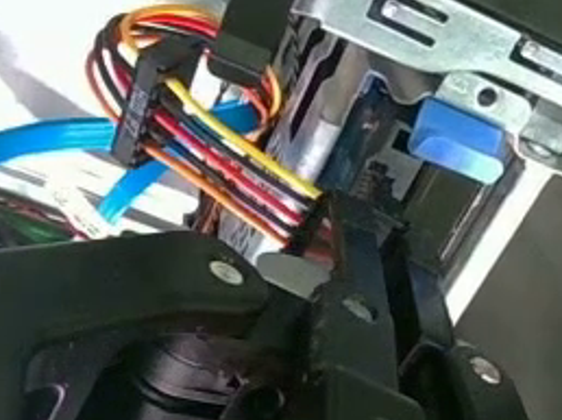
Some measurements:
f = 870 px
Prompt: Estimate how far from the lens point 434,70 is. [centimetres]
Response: roughly 14.1 cm

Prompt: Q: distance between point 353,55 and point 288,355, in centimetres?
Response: roughly 7.8 cm

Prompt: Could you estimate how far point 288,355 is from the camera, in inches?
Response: roughly 4.5 in

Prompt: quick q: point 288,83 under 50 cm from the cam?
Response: yes

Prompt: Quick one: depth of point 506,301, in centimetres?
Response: roughly 28.1 cm

